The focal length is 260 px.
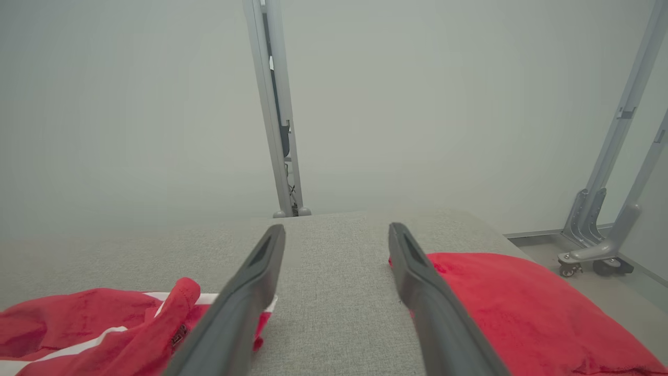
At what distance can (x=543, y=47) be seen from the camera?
0.660 metres

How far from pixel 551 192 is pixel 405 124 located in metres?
0.602

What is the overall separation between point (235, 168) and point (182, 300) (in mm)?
574

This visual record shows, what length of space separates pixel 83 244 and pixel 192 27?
51.8 cm

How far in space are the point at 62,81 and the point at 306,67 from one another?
0.602 meters

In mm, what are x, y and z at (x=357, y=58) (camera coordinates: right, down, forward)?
(65, -380, 648)

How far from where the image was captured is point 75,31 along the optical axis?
1.845 ft

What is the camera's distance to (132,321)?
24.3 centimetres

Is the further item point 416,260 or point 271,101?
point 271,101

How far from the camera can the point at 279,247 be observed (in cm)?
9.6

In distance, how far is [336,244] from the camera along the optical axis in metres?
0.401

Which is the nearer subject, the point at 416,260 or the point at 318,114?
the point at 416,260

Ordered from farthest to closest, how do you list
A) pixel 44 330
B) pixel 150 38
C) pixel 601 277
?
pixel 601 277, pixel 150 38, pixel 44 330

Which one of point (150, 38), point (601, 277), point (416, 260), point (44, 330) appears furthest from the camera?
point (601, 277)

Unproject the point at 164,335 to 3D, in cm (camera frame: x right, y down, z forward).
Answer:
(-13.2, 10.0, 20.0)

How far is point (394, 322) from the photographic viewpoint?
10.52 inches

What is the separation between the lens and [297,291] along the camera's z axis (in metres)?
0.309

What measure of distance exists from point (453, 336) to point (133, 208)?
0.943 meters

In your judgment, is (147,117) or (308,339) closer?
(308,339)

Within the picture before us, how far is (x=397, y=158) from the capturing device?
2.546 feet

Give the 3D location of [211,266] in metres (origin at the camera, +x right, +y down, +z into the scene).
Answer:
(-0.169, 0.081, 0.362)

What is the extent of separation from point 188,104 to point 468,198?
2.895ft

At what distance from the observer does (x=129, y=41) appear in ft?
1.919
